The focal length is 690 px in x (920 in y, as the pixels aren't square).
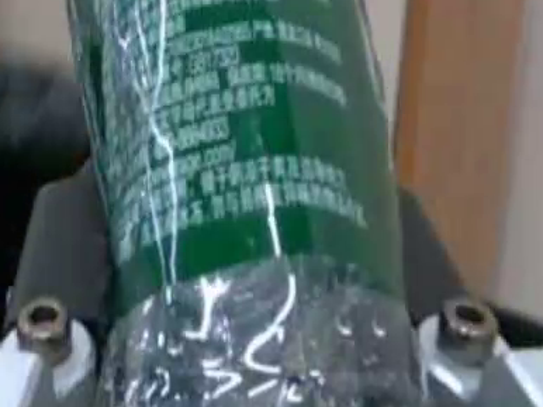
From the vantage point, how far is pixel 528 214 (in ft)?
2.614

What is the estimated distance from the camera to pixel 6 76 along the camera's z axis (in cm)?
20.6

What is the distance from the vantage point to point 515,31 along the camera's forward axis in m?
0.671

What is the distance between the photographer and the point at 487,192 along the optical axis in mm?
690

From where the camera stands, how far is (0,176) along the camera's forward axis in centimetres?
20.4

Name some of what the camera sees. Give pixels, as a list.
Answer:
- bottle (221, 102)

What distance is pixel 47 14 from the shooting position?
1.752 feet

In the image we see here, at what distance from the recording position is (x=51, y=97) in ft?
0.678

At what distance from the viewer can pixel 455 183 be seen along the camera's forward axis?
1.838 feet
